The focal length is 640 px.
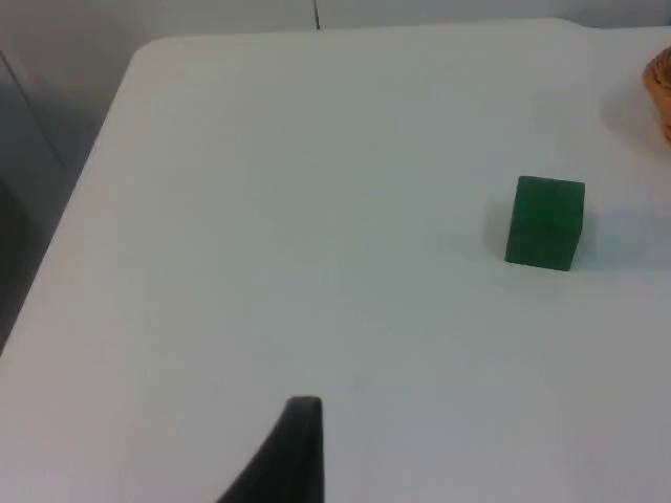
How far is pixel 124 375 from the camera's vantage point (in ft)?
1.533

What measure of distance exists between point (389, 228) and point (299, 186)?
9.9 centimetres

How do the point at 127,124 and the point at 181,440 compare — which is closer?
the point at 181,440

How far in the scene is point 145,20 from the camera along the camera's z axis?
74.9 centimetres

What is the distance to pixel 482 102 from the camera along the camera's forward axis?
2.103 feet

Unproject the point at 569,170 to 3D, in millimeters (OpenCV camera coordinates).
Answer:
(202, -81, 569)

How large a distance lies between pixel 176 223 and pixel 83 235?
81 millimetres

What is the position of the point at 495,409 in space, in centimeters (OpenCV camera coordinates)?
(10.3, 9.7, 42.9)

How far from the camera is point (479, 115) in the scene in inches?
24.72

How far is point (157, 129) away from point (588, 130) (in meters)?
0.418

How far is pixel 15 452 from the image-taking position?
1.425ft

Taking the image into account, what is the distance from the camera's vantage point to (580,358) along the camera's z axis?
449mm

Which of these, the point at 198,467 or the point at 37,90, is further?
the point at 37,90

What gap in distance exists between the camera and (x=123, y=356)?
18.80 inches

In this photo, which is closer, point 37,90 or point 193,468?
point 193,468

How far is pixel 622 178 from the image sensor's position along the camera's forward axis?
1.828ft

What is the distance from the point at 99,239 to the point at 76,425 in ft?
0.582
